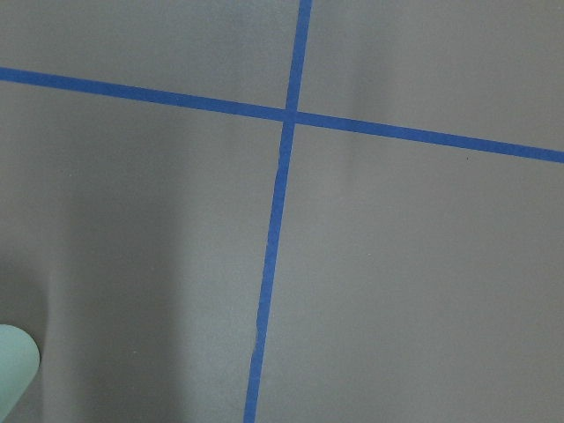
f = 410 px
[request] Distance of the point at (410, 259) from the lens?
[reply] 36.8 centimeters
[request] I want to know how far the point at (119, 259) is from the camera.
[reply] 34.0 centimeters
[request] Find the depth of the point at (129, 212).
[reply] 33.8 centimeters
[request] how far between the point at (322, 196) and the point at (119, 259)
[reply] 17.9 centimeters
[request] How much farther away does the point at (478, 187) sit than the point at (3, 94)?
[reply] 4.9 centimeters
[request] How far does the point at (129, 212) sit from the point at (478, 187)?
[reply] 30.7 centimeters
